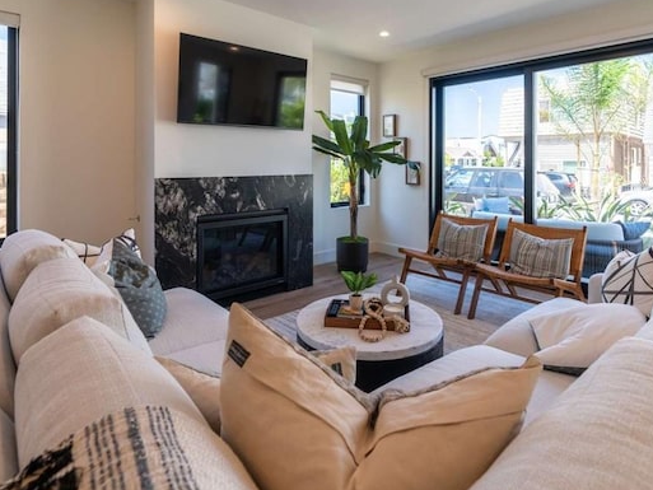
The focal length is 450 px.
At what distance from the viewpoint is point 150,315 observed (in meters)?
2.07

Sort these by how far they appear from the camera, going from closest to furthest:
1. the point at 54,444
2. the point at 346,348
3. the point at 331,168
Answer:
the point at 54,444, the point at 346,348, the point at 331,168

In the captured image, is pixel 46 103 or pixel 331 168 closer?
pixel 46 103

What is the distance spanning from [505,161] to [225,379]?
490 centimetres

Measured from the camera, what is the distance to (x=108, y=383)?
28.0 inches

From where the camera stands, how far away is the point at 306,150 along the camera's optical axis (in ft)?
15.1

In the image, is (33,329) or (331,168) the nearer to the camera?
(33,329)

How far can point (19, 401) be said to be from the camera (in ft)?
2.65

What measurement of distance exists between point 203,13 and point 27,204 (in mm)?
2045

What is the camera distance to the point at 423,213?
19.0ft

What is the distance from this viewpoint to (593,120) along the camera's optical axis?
13.8ft

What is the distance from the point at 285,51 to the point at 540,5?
2.33 meters

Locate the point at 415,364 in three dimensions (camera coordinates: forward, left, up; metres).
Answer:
(1.99, -0.40, -0.54)

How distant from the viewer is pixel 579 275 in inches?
135

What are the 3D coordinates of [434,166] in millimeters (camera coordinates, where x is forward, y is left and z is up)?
(5669, -1382, 1001)

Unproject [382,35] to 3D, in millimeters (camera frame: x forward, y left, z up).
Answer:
(4806, -603, 2236)

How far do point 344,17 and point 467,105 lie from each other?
6.33 ft

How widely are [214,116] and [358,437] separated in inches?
140

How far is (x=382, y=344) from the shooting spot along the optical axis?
6.64 feet

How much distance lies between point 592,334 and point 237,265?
3209 millimetres

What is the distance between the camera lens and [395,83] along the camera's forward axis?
19.6 ft

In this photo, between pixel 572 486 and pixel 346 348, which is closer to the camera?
pixel 572 486

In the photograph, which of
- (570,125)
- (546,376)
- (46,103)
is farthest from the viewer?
(570,125)
